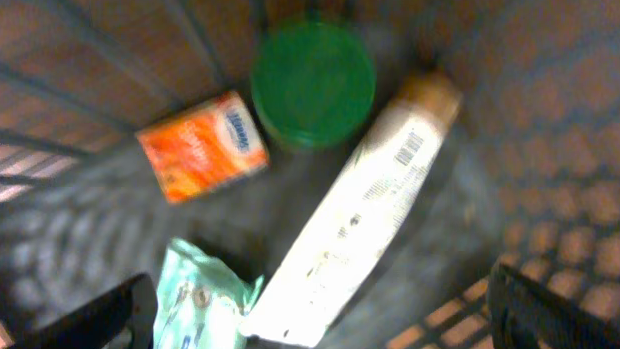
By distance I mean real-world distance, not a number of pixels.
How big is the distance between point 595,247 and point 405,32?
7.54 inches

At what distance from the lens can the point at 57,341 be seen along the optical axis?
2.46 inches

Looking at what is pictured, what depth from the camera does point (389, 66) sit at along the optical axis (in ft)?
0.861

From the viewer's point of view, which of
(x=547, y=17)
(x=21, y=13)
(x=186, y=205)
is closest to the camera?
(x=21, y=13)

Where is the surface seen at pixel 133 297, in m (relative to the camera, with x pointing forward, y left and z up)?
(0.085, 0.046, -0.032)

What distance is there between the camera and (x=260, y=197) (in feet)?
0.826

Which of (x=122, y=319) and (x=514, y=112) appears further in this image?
(x=514, y=112)

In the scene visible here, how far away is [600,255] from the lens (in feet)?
0.601

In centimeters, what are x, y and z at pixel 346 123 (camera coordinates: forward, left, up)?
(17.0, -1.9, 2.7)

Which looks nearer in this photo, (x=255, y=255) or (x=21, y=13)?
(x=21, y=13)

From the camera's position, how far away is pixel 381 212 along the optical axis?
0.220 m

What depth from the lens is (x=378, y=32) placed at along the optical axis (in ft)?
0.858

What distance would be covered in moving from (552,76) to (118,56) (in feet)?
0.727

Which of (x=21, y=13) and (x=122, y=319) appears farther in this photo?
(x=21, y=13)

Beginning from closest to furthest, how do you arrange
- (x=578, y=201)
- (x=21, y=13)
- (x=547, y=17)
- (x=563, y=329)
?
(x=563, y=329), (x=21, y=13), (x=547, y=17), (x=578, y=201)

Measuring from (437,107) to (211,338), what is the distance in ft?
0.747

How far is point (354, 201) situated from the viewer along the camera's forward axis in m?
0.217

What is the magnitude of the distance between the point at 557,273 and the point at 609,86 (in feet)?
0.392

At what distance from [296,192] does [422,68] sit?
14.2cm

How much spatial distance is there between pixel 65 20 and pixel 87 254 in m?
0.185

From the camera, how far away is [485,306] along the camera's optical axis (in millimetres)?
226

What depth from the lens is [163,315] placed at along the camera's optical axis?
23.2 cm

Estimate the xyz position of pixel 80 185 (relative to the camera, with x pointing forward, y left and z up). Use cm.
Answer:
(23.7, 16.8, -0.8)
